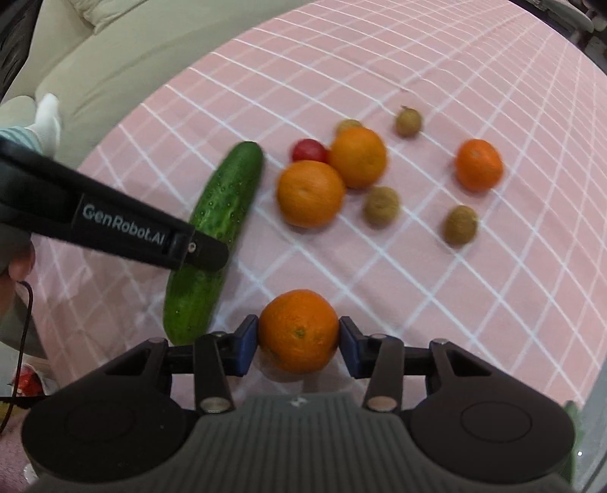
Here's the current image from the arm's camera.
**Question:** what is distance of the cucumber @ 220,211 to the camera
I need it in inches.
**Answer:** 7.0 inches

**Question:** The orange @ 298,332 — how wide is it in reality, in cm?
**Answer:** 3.7 centimetres

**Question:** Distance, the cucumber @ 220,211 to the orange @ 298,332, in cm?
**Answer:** 9.9 centimetres

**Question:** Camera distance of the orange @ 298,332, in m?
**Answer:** 0.121 metres

